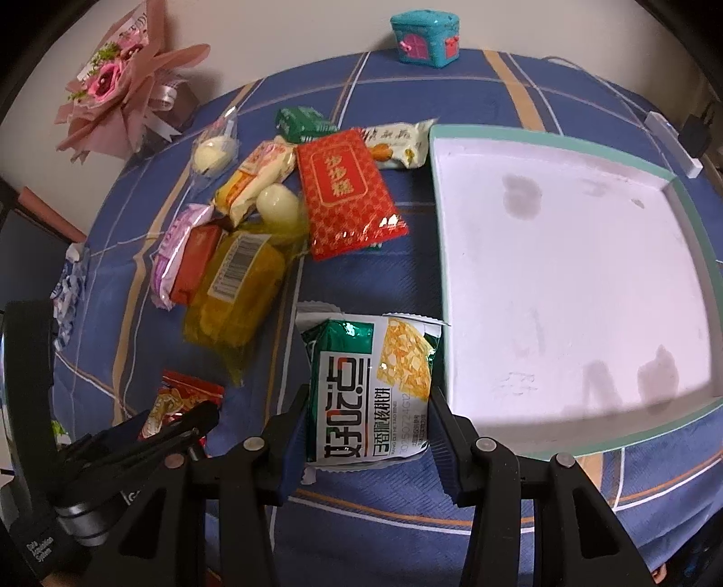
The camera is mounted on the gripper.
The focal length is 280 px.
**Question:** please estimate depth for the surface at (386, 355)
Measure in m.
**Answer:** 0.104

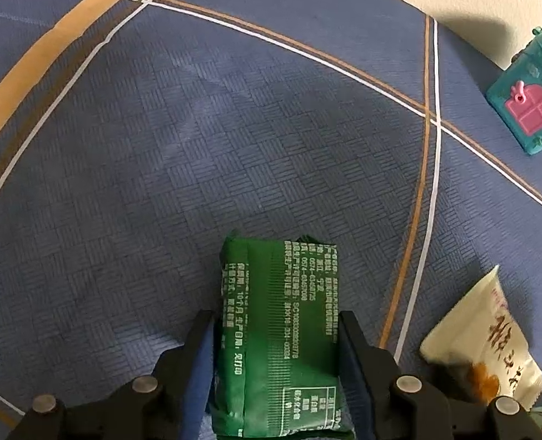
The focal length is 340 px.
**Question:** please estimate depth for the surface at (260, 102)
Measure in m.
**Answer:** 0.164

